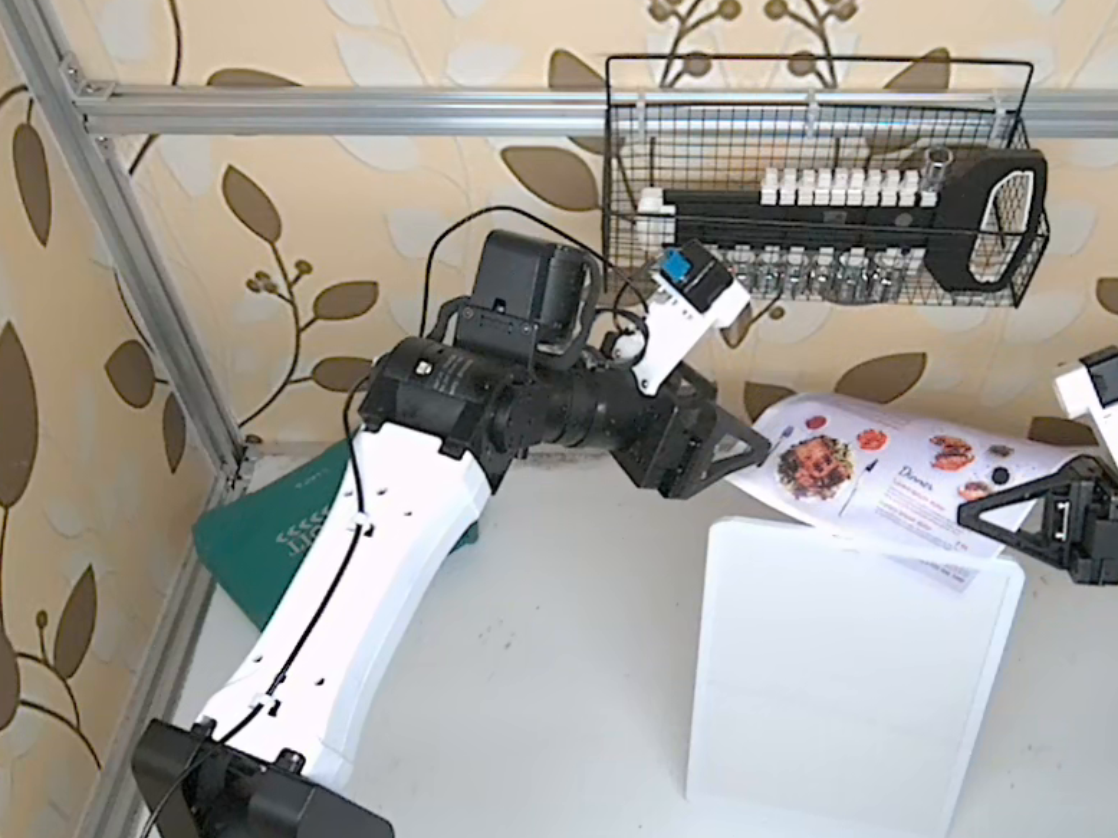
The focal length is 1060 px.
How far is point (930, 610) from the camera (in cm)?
76.9
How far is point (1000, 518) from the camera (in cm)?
73.2
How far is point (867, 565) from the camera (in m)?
0.767
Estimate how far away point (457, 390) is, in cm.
55.0
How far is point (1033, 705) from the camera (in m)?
1.031
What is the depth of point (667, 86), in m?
0.933
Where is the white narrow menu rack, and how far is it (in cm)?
(814, 644), 79.3 cm
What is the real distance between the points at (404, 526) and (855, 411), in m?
0.400
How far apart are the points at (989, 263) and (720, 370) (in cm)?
37.4
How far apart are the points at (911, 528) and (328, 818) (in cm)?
44.6
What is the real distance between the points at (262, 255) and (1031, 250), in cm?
73.7
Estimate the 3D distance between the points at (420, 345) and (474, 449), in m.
0.074
